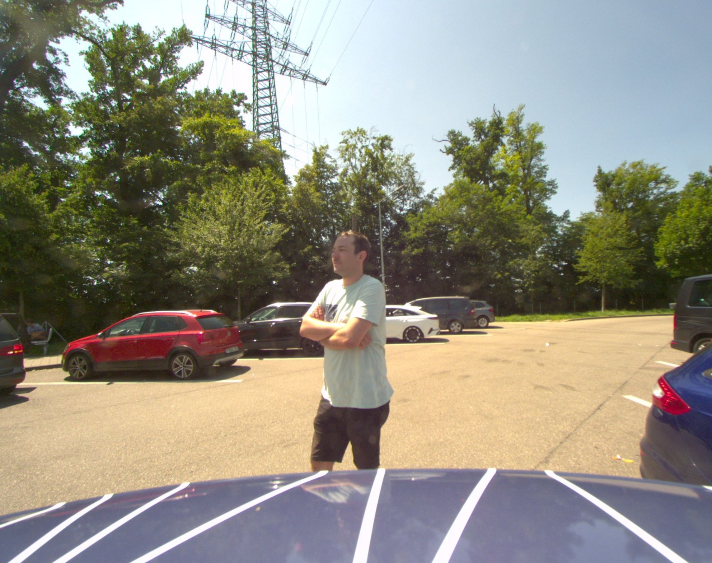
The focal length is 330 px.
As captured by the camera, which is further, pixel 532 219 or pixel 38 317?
pixel 532 219

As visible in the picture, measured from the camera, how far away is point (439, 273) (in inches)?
1057

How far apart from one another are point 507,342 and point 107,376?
1187cm

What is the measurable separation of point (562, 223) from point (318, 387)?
145 feet

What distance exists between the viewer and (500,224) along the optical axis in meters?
27.2

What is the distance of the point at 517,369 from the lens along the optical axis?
7.20 metres

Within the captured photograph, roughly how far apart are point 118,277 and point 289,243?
33.9 feet

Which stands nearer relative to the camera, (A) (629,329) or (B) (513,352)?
(B) (513,352)

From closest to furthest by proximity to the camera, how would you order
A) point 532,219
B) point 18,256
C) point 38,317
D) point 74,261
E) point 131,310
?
1. point 18,256
2. point 74,261
3. point 38,317
4. point 131,310
5. point 532,219

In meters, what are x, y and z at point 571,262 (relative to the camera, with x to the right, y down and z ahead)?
(22.31, -1.97, 31.91)

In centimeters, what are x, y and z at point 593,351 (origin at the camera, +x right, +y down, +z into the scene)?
(714, 207, 903)

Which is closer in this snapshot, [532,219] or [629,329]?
[629,329]

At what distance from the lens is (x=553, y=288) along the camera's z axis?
1323 inches

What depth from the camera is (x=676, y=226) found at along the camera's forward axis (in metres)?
24.4

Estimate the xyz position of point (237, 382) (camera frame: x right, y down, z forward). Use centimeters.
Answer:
(-253, 222, 722)

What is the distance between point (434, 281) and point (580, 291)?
61.5 feet

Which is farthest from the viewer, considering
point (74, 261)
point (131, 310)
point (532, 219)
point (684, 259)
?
point (532, 219)

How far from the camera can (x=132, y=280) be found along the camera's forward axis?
20.8m

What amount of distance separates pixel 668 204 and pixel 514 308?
28.5m

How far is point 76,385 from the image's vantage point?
741 centimetres

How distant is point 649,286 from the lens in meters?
33.4

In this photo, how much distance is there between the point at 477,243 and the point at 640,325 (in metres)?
13.5

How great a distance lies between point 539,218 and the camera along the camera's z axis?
33.0 m
